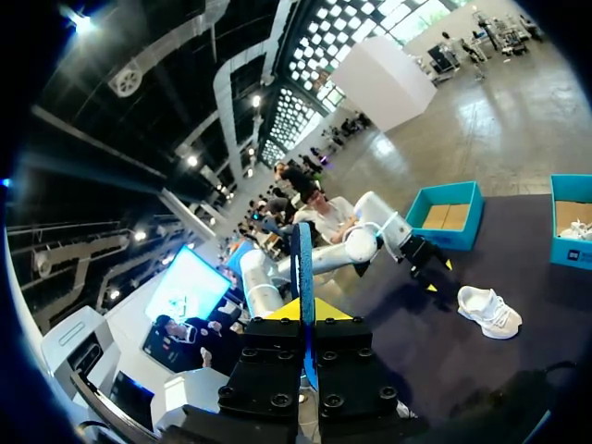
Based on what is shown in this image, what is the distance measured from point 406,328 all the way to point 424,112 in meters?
5.826

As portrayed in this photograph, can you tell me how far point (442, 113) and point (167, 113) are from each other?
6797 millimetres

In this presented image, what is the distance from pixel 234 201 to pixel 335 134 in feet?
15.703

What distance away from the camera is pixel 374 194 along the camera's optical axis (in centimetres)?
58.1

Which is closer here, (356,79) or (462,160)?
(462,160)

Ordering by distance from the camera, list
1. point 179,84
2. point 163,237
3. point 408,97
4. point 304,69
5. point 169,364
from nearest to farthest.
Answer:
point 169,364 → point 179,84 → point 408,97 → point 304,69 → point 163,237

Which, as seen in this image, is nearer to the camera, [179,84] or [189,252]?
[189,252]

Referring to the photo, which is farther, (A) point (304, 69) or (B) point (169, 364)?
(A) point (304, 69)

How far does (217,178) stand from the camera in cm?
717.4

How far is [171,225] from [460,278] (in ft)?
26.163

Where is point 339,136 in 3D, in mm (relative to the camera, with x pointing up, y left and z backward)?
(3614, -1190, -7090)

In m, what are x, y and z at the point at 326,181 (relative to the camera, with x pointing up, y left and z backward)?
(1.509, -0.593, -6.306)

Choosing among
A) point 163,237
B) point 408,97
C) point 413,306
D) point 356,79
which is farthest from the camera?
point 163,237

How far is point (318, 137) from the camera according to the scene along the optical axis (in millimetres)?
7253

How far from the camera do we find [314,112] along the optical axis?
6.866 m

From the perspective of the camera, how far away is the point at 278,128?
742.9 centimetres

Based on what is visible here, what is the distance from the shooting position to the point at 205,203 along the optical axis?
7.018m

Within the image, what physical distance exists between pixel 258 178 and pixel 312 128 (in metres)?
3.056

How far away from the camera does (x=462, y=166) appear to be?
1.962 meters

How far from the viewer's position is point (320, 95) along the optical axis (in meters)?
6.226

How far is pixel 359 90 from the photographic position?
4.648 metres

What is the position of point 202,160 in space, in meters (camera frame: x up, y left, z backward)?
(2.472, 3.948, -6.123)

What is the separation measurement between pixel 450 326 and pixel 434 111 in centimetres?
540.7
